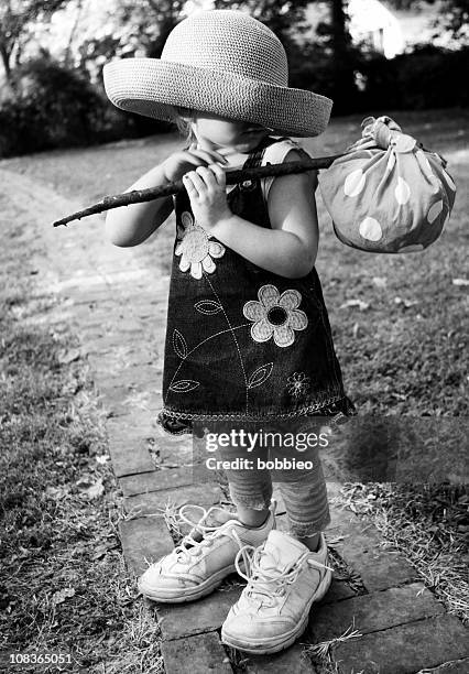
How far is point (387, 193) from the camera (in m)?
1.369
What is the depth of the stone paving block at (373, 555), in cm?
183.1
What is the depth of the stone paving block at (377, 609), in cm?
165.3
